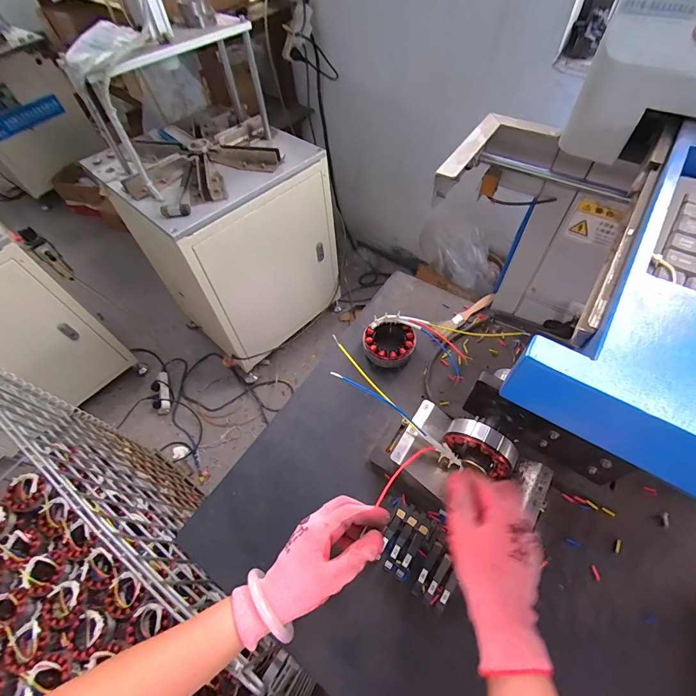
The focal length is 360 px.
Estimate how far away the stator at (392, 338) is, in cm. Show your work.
Opposite edges: (387, 314), (387, 369)
Physical size across the view ≈ 9.4 cm
Size in pixels = 369 − 314 = 55 px
Depth = focal length × physical size ÷ size in pixels = 360 × 9.4 ÷ 55 = 61.5 cm
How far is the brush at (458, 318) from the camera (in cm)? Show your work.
Opposite edges: (431, 327), (495, 294)
Physical size across the view ≈ 13.1 cm
Size in pixels = √((495 − 431)² + (327 − 294)²) = 72 px
Depth = focal length × physical size ÷ size in pixels = 360 × 13.1 ÷ 72 = 65.5 cm
